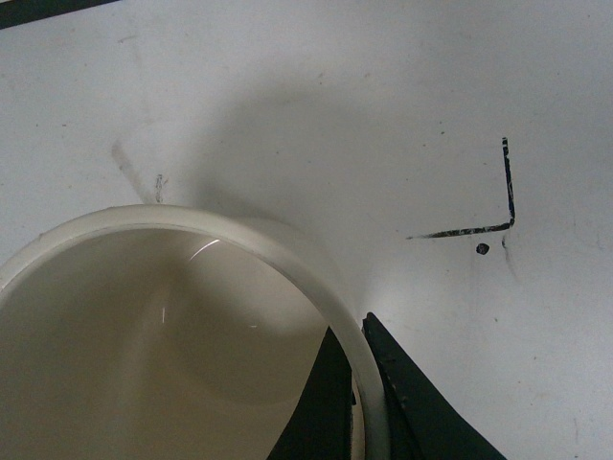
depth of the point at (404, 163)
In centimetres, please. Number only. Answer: 15.6
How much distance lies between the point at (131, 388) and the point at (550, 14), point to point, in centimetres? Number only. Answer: 20.8
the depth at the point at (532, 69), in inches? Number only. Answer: 5.8
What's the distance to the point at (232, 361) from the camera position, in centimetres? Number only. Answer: 15.3
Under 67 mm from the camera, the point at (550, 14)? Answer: No.
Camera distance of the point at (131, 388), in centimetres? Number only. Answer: 13.2
